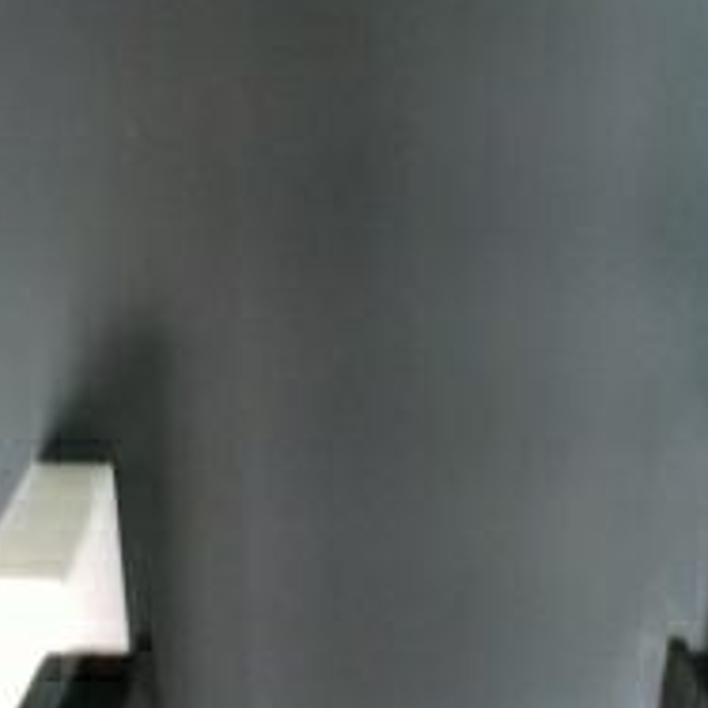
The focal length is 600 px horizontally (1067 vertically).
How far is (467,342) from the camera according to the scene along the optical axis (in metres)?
0.15

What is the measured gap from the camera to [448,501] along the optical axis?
0.16 m

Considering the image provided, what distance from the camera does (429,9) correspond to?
0.14m

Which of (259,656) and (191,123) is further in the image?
(259,656)

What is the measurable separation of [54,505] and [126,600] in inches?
1.15

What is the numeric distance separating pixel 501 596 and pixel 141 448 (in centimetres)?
10.2

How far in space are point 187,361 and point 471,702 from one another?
0.10m

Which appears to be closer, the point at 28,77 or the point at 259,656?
the point at 28,77

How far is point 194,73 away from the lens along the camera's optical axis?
0.14 metres

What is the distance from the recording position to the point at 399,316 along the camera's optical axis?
15.1 cm

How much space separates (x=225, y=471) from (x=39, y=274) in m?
0.05

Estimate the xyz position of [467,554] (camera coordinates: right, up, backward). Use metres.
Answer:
(0.032, -0.032, -0.167)

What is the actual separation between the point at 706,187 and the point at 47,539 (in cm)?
16.3

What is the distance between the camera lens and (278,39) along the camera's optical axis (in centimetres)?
13.6

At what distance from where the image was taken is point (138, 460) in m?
0.16

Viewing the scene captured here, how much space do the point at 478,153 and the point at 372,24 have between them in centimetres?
3.0

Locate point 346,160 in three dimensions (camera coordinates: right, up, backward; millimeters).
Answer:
(-2, 26, -142)

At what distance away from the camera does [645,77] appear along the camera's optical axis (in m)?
0.14

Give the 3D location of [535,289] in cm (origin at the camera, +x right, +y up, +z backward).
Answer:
(4.6, 0.9, -15.0)

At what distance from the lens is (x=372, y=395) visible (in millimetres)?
156

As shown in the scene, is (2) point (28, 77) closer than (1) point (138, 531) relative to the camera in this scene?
Yes
